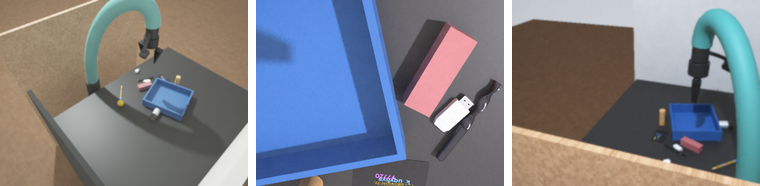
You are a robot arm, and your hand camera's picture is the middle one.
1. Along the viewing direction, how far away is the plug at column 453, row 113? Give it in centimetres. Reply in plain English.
Measured from the camera, the plug at column 453, row 113 is 34.0 centimetres away.
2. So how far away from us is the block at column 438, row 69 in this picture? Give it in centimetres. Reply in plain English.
The camera is separated from the block at column 438, row 69 by 30.5 centimetres.
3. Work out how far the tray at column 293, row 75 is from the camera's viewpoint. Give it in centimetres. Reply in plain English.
From where the picture was taken, the tray at column 293, row 75 is about 33.5 centimetres away.
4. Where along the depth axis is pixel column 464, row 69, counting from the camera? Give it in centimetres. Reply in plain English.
Pixel column 464, row 69 lies at roughly 33.1 centimetres from the camera.
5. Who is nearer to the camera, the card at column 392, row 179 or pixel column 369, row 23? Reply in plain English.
In the depth comparison of the card at column 392, row 179 and pixel column 369, row 23, the closer one is pixel column 369, row 23.
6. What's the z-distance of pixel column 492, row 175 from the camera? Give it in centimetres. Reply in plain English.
The distance from the camera to pixel column 492, row 175 is 37.5 centimetres.
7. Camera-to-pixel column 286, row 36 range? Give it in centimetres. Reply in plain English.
Pixel column 286, row 36 has a depth from the camera of 32.1 centimetres.
